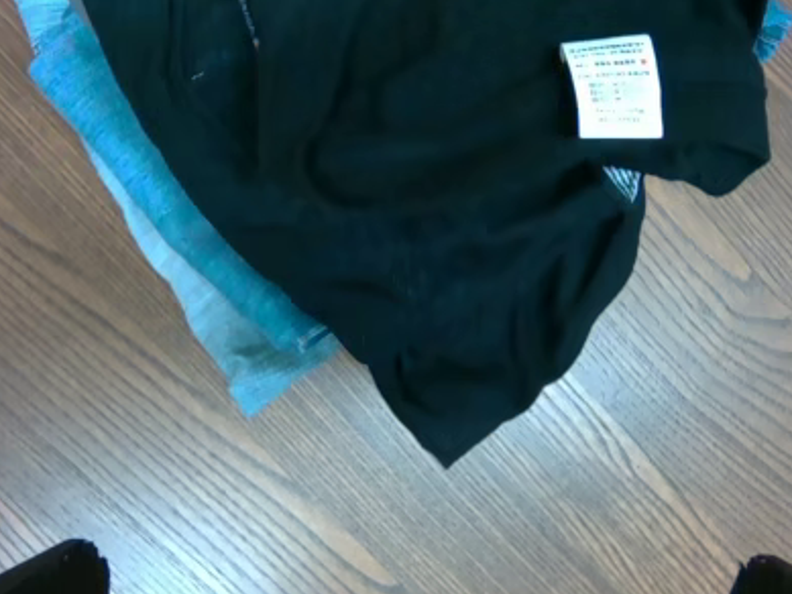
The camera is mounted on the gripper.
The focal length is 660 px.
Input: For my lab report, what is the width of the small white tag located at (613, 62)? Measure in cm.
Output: 2.4 cm
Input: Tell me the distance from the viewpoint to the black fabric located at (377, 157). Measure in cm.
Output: 20.4 cm, roughly.
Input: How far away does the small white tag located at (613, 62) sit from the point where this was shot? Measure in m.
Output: The small white tag located at (613, 62) sits about 0.188 m away.
